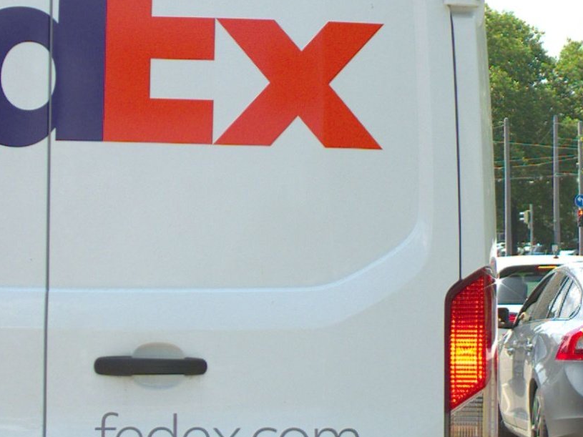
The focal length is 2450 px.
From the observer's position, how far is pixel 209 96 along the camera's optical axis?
206 inches

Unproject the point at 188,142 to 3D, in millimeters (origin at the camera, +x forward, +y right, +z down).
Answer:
(5227, -219, -160)

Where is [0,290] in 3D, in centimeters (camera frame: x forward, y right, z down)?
(516, -61, 15)

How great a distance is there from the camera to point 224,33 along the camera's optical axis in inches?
207

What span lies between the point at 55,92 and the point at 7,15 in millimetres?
198

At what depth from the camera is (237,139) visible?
17.0 feet

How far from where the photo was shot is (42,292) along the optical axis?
528 centimetres

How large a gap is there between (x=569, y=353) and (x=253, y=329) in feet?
33.9

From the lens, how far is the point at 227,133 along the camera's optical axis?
17.1 ft

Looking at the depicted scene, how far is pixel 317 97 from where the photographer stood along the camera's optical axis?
5258mm

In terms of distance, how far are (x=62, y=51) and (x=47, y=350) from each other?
24.9 inches

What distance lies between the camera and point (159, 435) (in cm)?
510

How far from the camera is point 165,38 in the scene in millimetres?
5196

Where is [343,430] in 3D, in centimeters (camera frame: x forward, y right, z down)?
(514, 11, 44)

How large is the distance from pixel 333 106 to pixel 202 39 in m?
0.32

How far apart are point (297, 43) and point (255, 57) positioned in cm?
10

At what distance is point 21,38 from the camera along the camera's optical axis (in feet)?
17.0

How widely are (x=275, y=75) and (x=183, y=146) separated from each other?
25 cm
